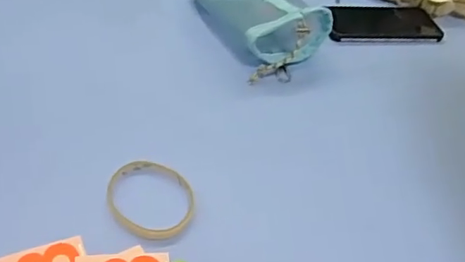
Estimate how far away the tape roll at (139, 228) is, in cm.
47.2
